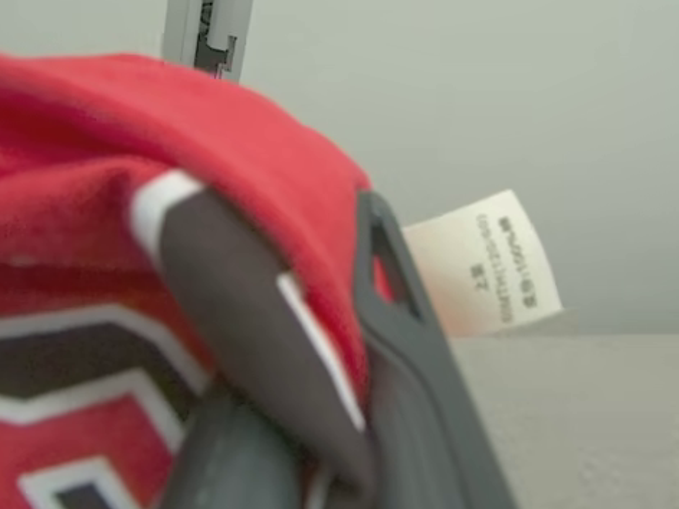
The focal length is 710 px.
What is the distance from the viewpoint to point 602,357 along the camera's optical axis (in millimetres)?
532

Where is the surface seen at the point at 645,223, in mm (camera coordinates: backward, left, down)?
(-911, -396, -40)

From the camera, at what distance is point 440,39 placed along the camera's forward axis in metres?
0.697

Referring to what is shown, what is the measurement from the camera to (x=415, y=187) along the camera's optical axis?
776 mm

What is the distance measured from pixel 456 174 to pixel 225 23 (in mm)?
308

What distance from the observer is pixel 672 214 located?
91.8cm

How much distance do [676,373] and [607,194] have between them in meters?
0.385

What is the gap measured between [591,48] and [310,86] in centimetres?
32.3

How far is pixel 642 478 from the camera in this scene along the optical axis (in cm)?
40.6

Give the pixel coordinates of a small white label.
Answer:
(486, 260)

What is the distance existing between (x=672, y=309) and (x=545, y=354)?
0.588 metres

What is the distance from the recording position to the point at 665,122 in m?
0.839

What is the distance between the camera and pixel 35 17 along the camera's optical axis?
572 mm

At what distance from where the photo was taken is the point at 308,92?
685 millimetres

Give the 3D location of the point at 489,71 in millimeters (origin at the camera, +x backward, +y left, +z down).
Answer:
(-731, -159, -195)
